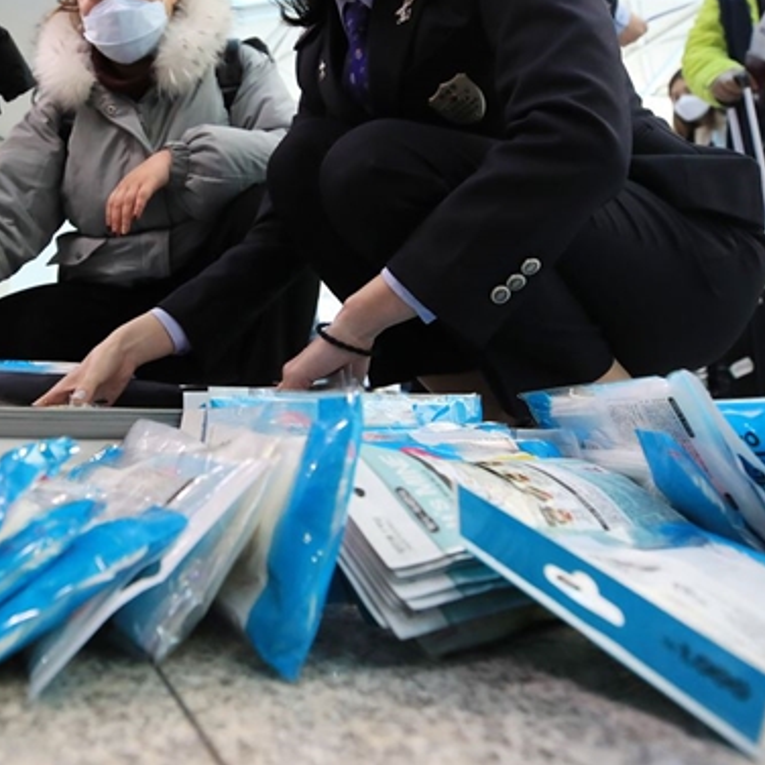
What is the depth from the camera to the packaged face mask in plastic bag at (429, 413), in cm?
71.2
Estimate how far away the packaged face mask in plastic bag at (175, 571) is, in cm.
34.7
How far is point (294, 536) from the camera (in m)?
0.351
